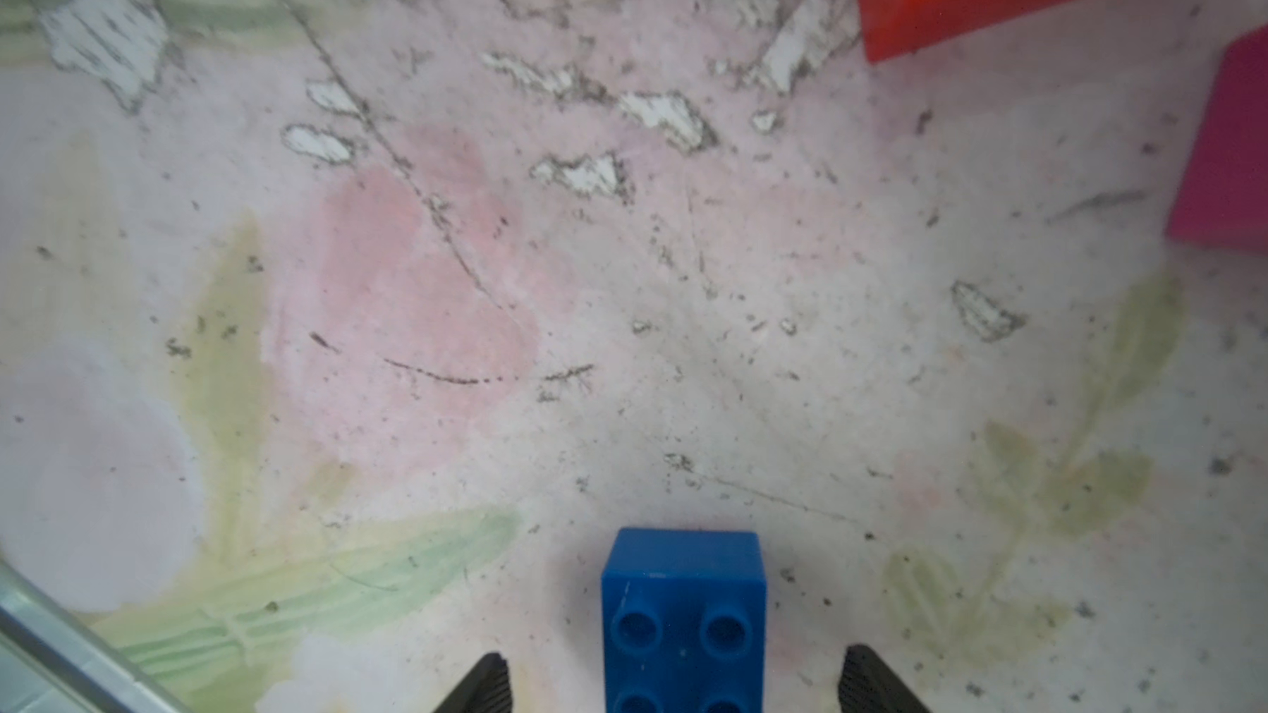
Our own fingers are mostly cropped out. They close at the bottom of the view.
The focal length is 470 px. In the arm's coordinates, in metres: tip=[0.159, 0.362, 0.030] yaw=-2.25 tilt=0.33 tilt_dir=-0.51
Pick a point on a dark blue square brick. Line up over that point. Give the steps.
Dark blue square brick: at (684, 581)
Going straight down, the gripper lands at: (673, 676)
Error right in the picture ≈ 0.001 m
Error up in the picture ≈ 0.020 m
Picture right, in the arm's axes = (cos(yaw), sin(yaw)) = (cos(-2.25), sin(-2.25)) = (-0.628, -0.778)
Picture up, in the arm's axes = (-sin(yaw), cos(yaw)) = (0.778, -0.628)
Move = error right × picture right + error up × picture up = 0.001 × (-0.628, -0.778) + 0.020 × (0.778, -0.628) = (0.015, -0.013) m
Target = tip + move = (0.159, 0.362) + (0.015, -0.013) = (0.174, 0.349) m
Length of the move = √(0.015² + (-0.013)²) = 0.01985 m
Lined up before the move (within 0.02 m)? 0.01985 < 0.02, so yes
